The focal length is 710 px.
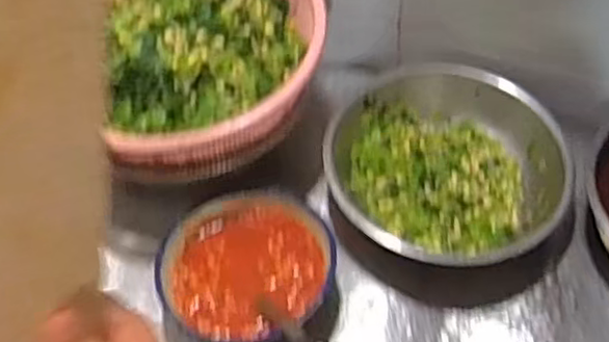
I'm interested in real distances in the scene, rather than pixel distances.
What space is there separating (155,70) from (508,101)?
433 mm

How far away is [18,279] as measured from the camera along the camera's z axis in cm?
37.2

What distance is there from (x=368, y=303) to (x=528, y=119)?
311 millimetres

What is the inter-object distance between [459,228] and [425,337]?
0.139m

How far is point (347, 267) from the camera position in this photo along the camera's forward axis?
85.2 centimetres

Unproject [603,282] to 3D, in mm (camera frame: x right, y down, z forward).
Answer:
(353, 134, 802)

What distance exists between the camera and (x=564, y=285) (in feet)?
2.637

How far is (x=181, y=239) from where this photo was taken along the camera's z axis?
2.709ft

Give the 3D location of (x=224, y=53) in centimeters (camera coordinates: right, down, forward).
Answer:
(-8.8, -13.7, 86.6)

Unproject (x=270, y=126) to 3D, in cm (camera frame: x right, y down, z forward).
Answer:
(-3.5, -5.1, 83.8)

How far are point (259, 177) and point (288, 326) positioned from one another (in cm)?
23.1

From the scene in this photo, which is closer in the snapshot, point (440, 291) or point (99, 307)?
point (99, 307)

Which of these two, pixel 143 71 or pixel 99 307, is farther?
pixel 143 71

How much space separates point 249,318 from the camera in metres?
0.768

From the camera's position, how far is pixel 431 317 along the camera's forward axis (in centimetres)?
80.4

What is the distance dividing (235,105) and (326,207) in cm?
16.1

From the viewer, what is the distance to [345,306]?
82.4 cm

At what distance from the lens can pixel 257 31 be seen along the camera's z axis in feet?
2.946

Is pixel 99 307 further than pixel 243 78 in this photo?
No

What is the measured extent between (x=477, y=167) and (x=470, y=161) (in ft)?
0.047

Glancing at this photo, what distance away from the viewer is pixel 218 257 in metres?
0.816
